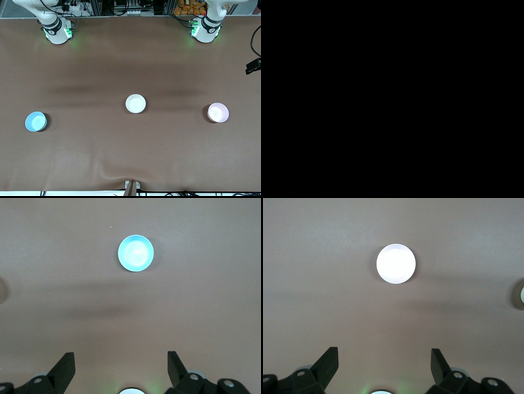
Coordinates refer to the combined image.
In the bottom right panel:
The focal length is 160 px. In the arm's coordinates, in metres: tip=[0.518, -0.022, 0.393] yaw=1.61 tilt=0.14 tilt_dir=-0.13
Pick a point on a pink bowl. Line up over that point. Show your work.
Pink bowl: pixel (396, 264)
Spot straight below the gripper: (394, 290)
Gap right in the image ≈ 0.009 m
Gap up in the image ≈ 0.090 m
Image right, in the arm's axes = (cos(yaw), sin(yaw)) = (cos(1.61), sin(1.61)) = (-0.039, 0.999)
Image up, in the arm's axes = (-sin(yaw), cos(yaw)) = (-0.999, -0.039)
Move = gap right × image right + gap up × image up = 0.009 × (-0.039, 0.999) + 0.090 × (-0.999, -0.039) = (-0.090, 0.005) m
New position = tip + move = (0.518, -0.022) + (-0.090, 0.005) = (0.428, -0.017) m
Length of the move = √((-0.090)² + 0.005²) = 0.090 m
Lined up already (within 0.02 m)? 0.090 ≥ 0.02, so no
